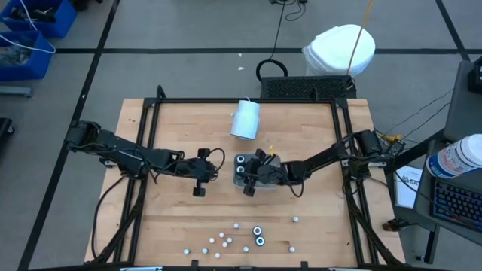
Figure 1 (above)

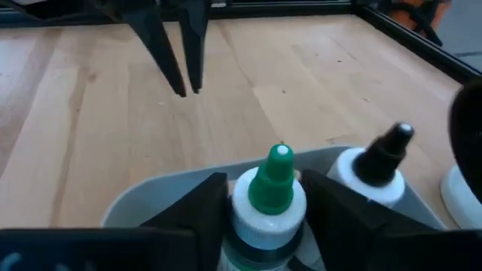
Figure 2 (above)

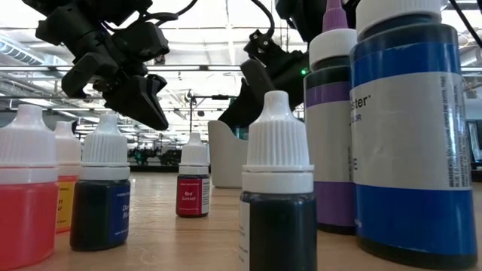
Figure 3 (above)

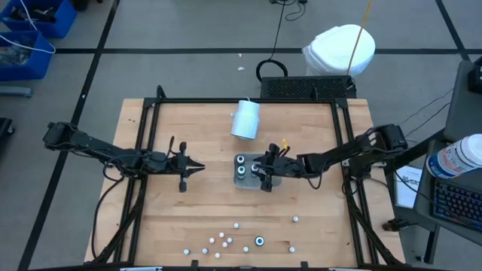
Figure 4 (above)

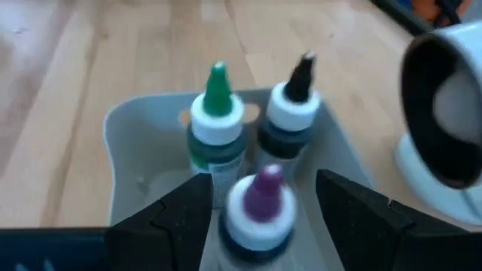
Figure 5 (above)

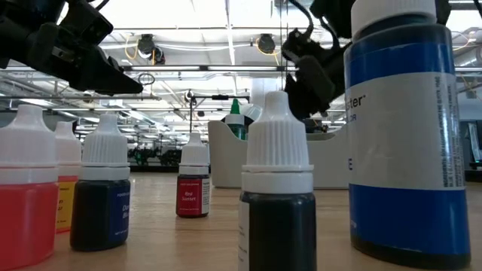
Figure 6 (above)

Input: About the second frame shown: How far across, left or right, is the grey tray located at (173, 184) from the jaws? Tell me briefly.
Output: Should be 4.3 centimetres to the left.
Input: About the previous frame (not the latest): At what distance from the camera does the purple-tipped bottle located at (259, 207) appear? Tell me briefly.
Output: 8.8 centimetres from the camera.
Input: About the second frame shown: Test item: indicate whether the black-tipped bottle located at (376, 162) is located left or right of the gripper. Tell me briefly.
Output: The black-tipped bottle located at (376, 162)? right.
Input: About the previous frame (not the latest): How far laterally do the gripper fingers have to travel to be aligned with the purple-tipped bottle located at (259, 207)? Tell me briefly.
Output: 0.4 centimetres to the left, approximately.
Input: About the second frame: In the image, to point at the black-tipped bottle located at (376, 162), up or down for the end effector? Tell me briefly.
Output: Camera frame says up.
